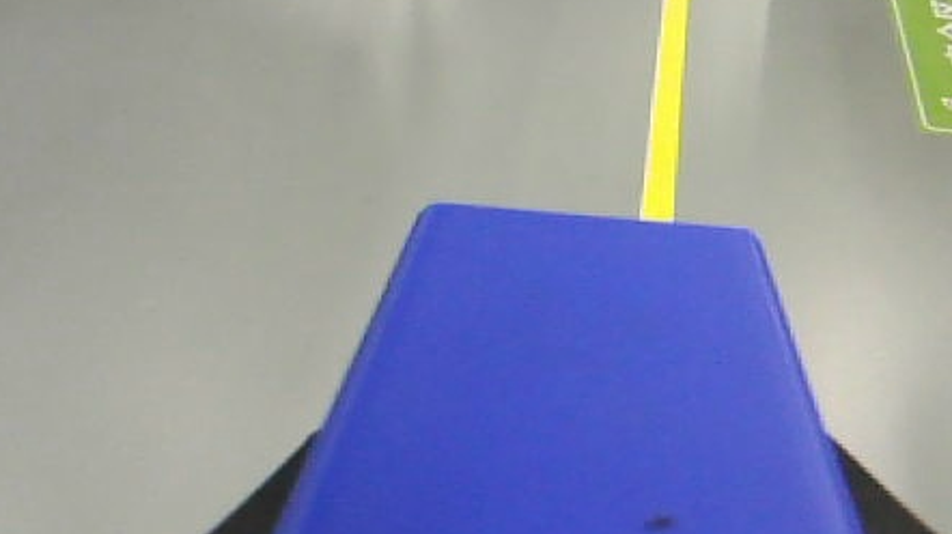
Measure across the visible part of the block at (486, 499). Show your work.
Real size ≈ 4.5 cm
Endpoints: (291, 499), (847, 499)
Apparent size = 847 - 291 = 556 px
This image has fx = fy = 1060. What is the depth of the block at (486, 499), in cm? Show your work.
Distance from the camera = focal length * real size / apparent size = 1060 * 4.5 / 556 = 8.6 cm
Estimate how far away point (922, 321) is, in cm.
162.0
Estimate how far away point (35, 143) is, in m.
1.851
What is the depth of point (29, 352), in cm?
147.0
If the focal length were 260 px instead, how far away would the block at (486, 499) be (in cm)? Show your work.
Distance from the camera = focal length * real size / apparent size = 260 * 4.5 / 556 = 2.1 cm
